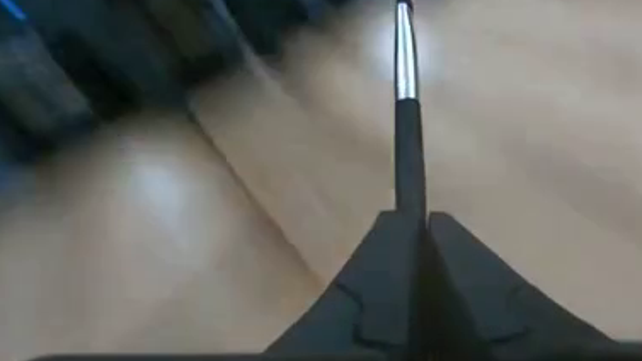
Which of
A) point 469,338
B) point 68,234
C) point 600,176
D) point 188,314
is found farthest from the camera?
point 68,234

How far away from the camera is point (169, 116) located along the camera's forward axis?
0.497 metres

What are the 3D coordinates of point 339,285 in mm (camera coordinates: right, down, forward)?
(3, 14, 75)

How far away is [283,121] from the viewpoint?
0.409 metres

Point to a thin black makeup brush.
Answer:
(404, 91)

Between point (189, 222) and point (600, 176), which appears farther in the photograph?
point (189, 222)

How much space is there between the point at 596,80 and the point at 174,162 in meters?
0.294

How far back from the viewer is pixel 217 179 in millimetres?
376

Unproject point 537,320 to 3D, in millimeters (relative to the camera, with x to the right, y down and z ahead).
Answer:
(26, 17, 65)

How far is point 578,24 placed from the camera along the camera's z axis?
14.55 inches

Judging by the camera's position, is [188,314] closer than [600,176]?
No

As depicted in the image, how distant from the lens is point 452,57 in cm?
39.6

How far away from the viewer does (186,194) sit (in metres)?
0.374

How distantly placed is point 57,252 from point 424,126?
0.250m

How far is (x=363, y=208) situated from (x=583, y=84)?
15.0cm

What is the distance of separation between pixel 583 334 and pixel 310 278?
0.209m

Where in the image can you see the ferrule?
(404, 51)

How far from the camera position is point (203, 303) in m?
0.280

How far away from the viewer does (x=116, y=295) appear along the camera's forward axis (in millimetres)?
312
